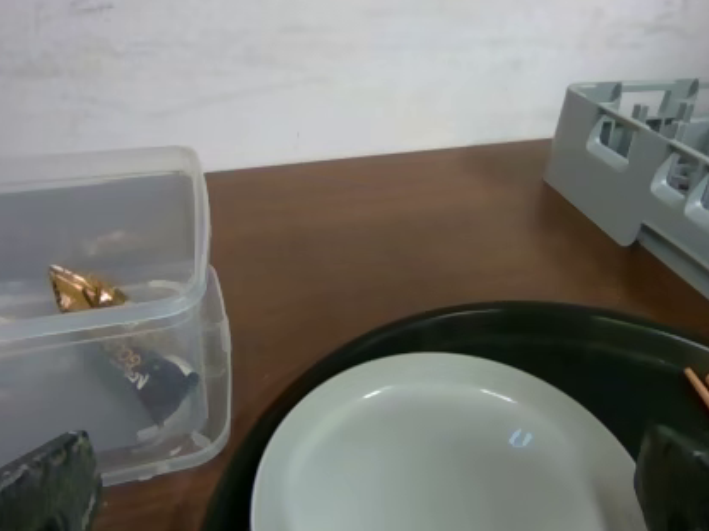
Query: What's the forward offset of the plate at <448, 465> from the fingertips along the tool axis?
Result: It's 6 in.
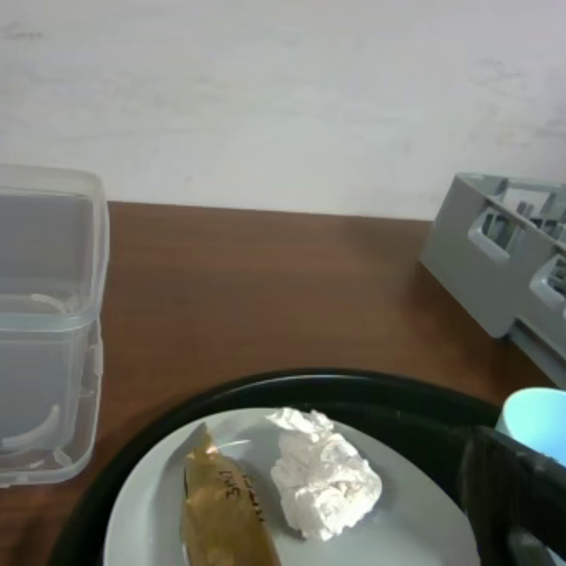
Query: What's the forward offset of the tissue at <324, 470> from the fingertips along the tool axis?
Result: It's 5 in.
